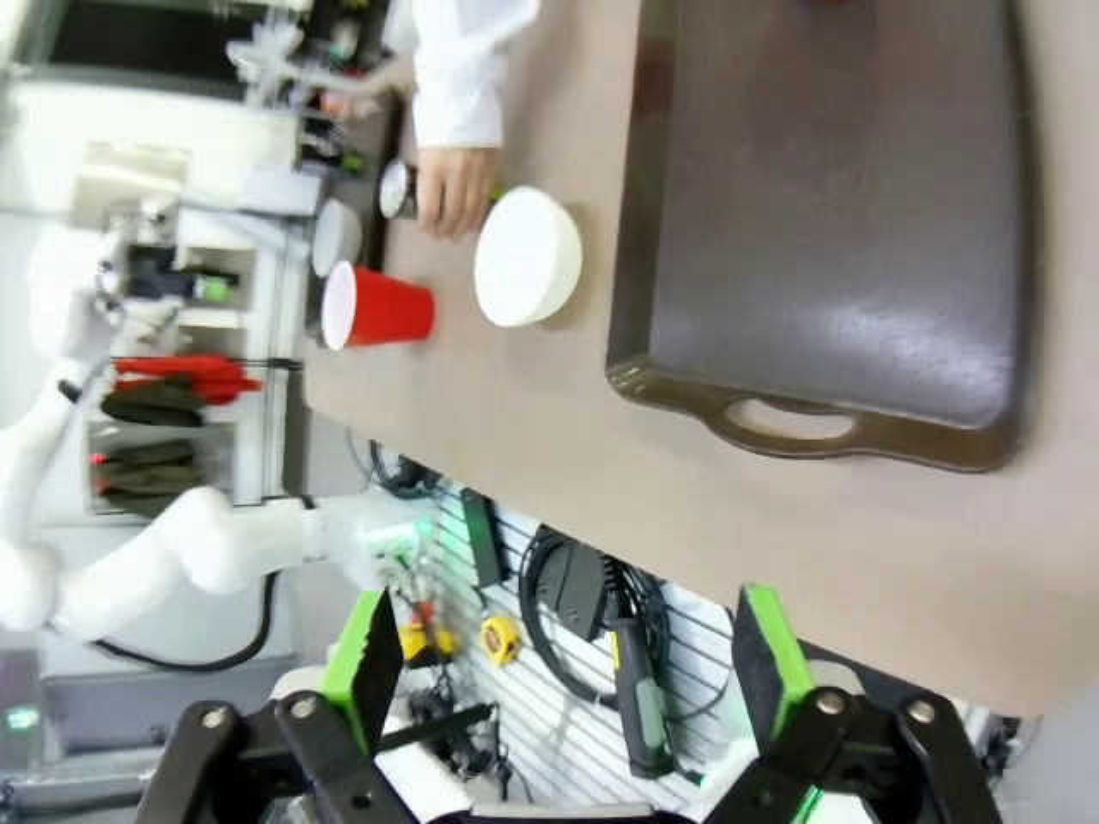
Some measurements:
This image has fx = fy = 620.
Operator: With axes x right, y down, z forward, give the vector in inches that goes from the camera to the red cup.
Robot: [-7.7, -4.8, 25.1]
